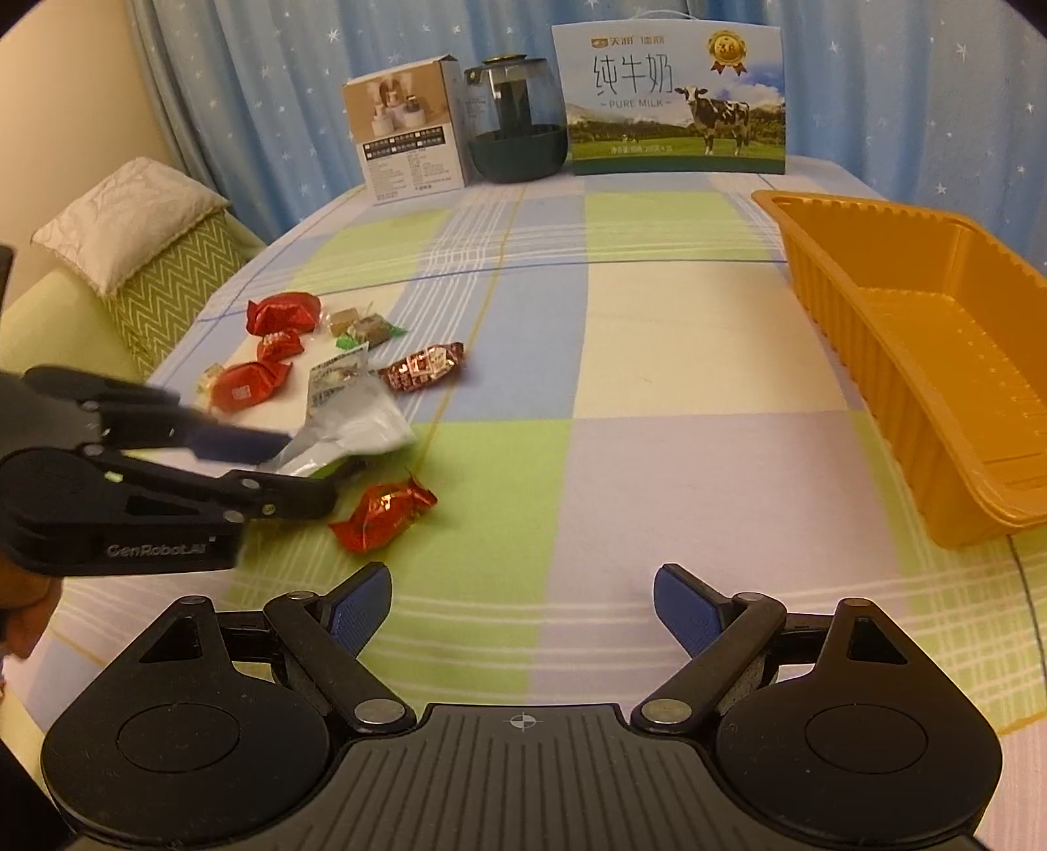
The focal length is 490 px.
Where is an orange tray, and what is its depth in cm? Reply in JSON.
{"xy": [932, 314], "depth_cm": 25.3}
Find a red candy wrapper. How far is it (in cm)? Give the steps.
Pixel: (387, 509)
Endpoints: (365, 491), (399, 533)
Size in pixels = √((399 − 365)² + (533 − 491)²) = 54 px
Real size ≈ 2.3 cm
Depth = focal length × real size ÷ size in pixels = 490 × 2.3 ÷ 54 = 20.9 cm
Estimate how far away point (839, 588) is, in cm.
15.2
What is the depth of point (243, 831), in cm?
3.2
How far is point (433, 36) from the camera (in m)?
0.67
